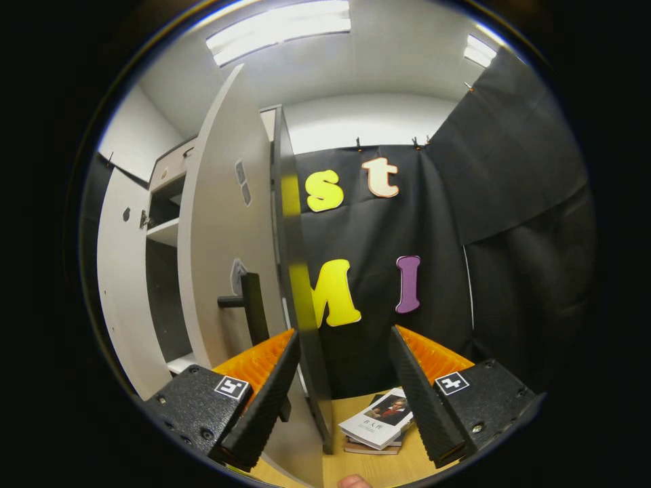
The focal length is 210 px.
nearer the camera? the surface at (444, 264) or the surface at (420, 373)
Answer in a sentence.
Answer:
Depth-wise, of the surface at (444, 264) and the surface at (420, 373), the nearer is the surface at (420, 373).
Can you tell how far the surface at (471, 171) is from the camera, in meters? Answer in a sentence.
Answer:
The camera's distance to the surface at (471, 171) comes out to 0.705 meters.
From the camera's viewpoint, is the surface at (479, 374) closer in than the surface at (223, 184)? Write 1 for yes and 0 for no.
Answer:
1
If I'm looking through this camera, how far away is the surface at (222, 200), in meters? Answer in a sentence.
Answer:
In this image, the depth of the surface at (222, 200) is roughly 0.161 meters.
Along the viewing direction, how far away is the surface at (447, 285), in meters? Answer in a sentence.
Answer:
From the viewpoint of this photo, the surface at (447, 285) is 0.842 meters away.
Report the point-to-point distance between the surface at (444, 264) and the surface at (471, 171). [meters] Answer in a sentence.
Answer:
Measured in 3D, the distance from the surface at (444, 264) to the surface at (471, 171) is 0.544 meters.
